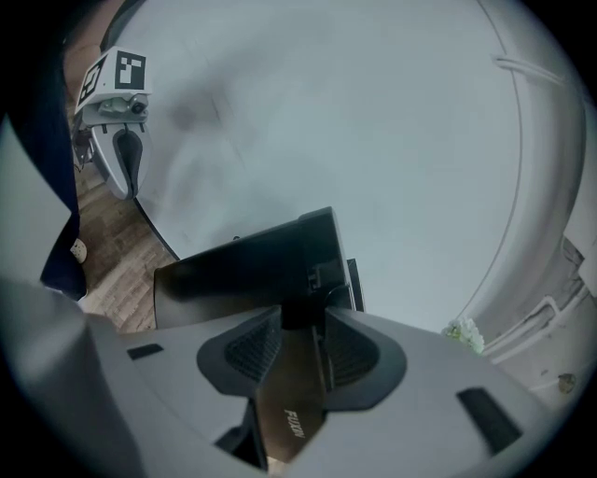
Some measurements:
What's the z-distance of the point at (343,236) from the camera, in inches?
21.3 inches
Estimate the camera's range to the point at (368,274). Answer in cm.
64.2 centimetres
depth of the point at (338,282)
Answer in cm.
10.6 centimetres
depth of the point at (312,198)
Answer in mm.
477 millimetres
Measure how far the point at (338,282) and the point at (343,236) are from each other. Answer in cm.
45.9 centimetres
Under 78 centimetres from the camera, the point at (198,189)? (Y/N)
Y
